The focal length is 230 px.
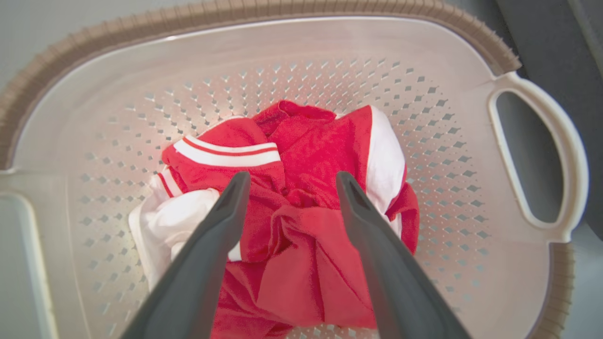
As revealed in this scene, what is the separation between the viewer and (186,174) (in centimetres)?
19.9

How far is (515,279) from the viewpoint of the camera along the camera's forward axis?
0.147 m

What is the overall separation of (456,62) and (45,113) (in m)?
0.251

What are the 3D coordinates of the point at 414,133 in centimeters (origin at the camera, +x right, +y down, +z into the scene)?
(10.7, -2.8, 21.7)

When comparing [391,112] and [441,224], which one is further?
[391,112]

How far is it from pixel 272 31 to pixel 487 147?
17.2cm

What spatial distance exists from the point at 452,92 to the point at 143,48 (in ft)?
0.685

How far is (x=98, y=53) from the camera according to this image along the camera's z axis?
11.3cm

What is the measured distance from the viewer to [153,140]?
0.197 meters

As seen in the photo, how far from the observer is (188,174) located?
0.652 ft

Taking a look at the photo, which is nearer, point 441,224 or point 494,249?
point 494,249

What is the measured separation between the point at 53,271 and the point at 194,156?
11.4 centimetres

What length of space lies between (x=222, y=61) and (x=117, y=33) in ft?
0.195

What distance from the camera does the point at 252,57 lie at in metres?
0.163

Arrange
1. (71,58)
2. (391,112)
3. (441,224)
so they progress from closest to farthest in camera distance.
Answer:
(71,58)
(441,224)
(391,112)

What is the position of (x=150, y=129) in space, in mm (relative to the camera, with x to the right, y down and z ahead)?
(-122, -27, 185)

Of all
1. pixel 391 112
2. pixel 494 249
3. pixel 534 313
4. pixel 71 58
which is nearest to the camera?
pixel 71 58

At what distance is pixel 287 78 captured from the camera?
200 millimetres

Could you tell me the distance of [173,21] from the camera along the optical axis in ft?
0.391

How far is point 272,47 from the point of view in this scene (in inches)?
6.23

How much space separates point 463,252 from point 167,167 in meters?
0.271

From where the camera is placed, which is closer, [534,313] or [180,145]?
[534,313]

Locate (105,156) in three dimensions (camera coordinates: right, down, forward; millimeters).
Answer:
(-139, -4, 159)
